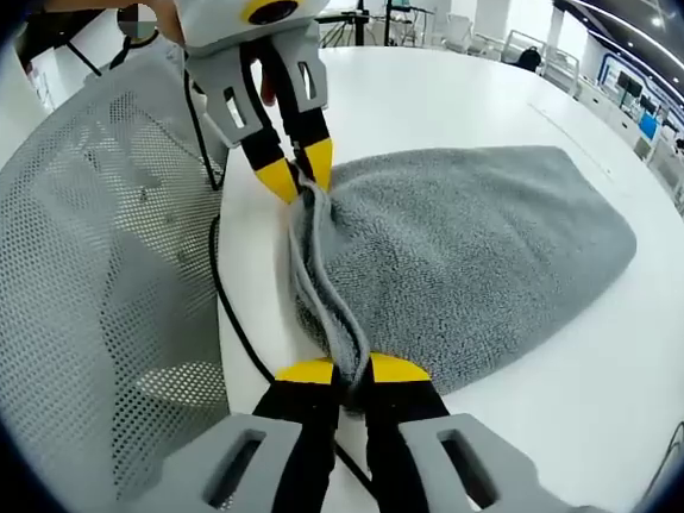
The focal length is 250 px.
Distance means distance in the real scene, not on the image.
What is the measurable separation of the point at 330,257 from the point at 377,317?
0.153 ft

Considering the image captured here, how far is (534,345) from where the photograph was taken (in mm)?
120

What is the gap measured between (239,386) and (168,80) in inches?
11.81

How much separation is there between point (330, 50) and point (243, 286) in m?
0.71

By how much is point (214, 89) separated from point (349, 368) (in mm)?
167

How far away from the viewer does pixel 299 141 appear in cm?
15.6

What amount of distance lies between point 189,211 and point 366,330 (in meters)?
0.16

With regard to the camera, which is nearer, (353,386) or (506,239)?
(353,386)

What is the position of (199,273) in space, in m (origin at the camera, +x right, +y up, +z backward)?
(-0.099, -0.013, -0.155)

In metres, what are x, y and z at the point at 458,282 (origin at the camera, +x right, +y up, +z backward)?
(0.072, -0.017, -0.144)

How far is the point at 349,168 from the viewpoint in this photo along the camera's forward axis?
0.653 feet

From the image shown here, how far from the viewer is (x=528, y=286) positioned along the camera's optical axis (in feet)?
0.45

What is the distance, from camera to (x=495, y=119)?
28.3 cm

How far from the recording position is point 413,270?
14.7 centimetres

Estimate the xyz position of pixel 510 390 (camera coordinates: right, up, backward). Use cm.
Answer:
(9.9, -8.1, -10.8)

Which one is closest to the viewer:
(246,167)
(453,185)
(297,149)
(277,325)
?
(277,325)

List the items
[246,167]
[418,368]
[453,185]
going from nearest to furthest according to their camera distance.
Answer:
[418,368] < [453,185] < [246,167]

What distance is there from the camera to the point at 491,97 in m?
0.34

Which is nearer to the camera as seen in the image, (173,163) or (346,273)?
(346,273)

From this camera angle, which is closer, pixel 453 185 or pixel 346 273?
pixel 346 273

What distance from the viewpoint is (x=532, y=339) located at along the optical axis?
0.396 feet

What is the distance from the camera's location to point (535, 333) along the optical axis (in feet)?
0.40

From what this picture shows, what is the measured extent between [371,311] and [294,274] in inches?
2.00
